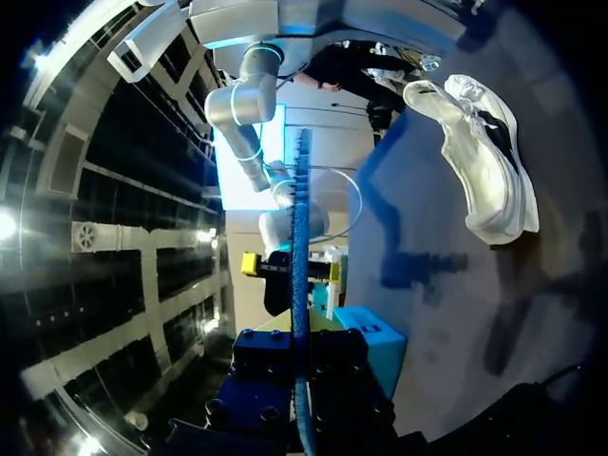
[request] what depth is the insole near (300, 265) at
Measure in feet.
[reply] 0.3 feet
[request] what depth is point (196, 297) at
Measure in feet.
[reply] 15.5 feet
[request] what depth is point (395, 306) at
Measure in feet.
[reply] 1.7 feet
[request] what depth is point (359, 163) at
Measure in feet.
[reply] 7.6 feet
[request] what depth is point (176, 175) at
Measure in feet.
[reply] 12.6 feet
